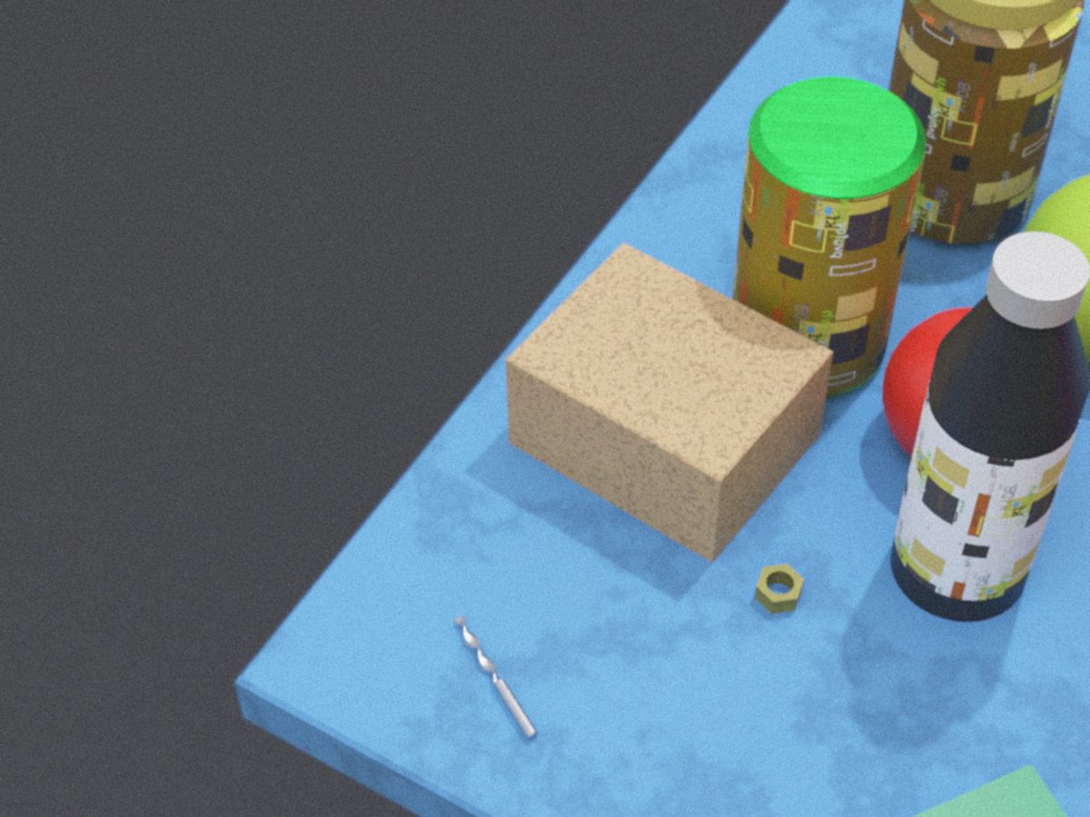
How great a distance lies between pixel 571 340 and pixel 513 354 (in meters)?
0.02

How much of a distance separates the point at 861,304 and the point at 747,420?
0.07 m

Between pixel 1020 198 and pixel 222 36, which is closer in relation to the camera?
pixel 1020 198

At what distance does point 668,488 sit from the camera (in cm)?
71.4

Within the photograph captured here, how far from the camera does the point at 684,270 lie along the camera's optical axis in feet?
2.72

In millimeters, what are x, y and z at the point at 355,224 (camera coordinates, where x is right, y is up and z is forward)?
(-193, 187, 1928)

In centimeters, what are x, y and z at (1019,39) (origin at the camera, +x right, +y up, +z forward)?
(18.6, 14.5, 74.4)

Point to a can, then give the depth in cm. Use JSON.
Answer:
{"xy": [829, 216], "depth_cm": 69.6}

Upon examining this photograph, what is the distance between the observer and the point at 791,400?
71.3 cm

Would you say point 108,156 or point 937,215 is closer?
point 937,215

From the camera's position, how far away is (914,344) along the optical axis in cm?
72.8

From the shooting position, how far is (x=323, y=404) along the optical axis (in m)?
1.78

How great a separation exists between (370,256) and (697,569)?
121.4 centimetres

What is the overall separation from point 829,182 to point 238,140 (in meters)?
1.41

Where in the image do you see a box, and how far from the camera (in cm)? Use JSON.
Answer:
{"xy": [667, 398], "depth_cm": 71.2}

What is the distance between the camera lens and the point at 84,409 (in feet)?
5.83

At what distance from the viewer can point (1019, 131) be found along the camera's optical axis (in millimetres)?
781

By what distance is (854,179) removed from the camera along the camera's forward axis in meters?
0.69

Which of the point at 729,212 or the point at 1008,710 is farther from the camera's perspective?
the point at 729,212
